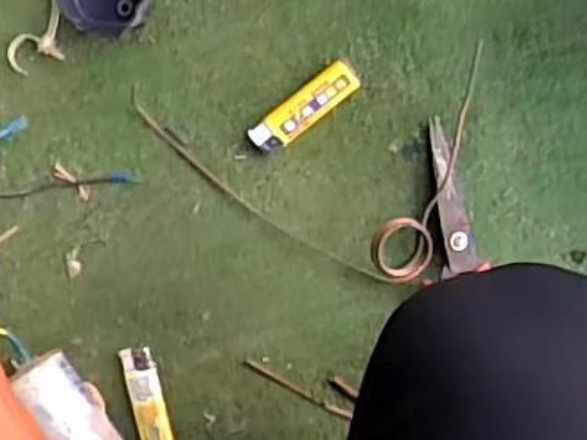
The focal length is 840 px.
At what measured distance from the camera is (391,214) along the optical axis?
58.9 cm

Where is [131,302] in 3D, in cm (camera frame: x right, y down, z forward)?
(-11.6, 5.9, 60.2)

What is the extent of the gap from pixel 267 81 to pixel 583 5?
213 millimetres

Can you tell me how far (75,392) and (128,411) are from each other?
44mm

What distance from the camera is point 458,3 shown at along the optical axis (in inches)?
22.11

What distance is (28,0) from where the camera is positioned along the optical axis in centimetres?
58.1

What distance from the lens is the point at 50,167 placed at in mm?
601

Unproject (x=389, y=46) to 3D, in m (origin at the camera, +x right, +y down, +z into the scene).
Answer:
(0.065, -0.118, 0.571)

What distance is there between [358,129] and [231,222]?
0.110 meters

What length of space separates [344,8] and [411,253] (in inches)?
6.93

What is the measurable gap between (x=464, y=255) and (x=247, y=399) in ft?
0.597

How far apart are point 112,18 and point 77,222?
5.82 inches

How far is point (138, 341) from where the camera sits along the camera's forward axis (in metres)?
0.603

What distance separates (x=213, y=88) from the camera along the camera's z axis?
586 millimetres

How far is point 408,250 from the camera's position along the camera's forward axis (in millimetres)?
597

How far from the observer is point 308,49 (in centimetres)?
57.6

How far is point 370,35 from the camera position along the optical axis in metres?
0.572

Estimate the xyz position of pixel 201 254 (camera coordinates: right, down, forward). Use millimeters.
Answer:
(-65, 24, 594)
